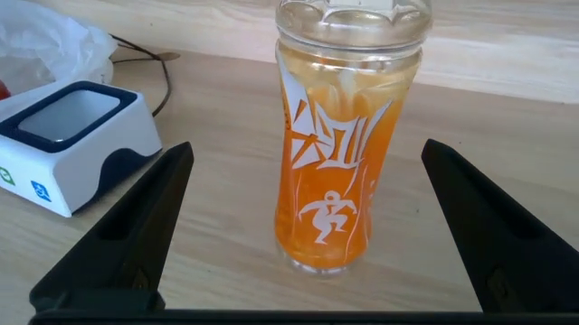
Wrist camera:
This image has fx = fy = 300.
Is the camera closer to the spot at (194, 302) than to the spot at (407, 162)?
yes
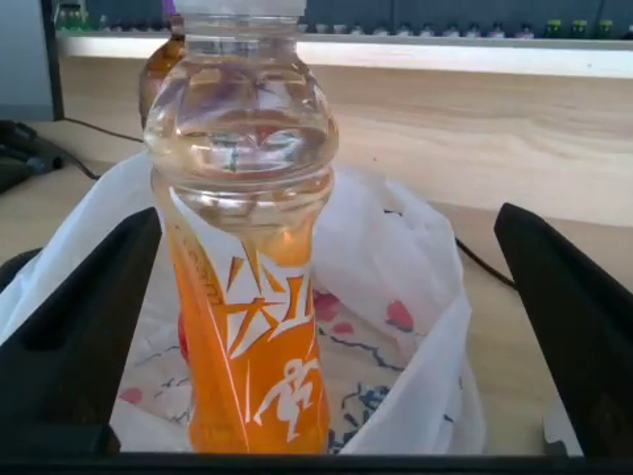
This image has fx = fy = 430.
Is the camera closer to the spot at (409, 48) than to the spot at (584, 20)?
yes
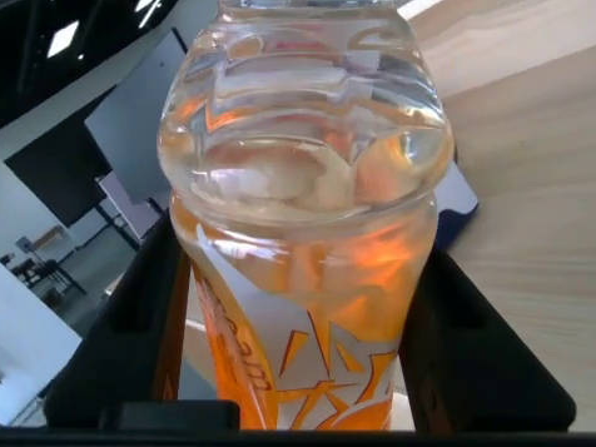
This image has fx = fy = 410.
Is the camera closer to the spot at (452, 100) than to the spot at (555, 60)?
no
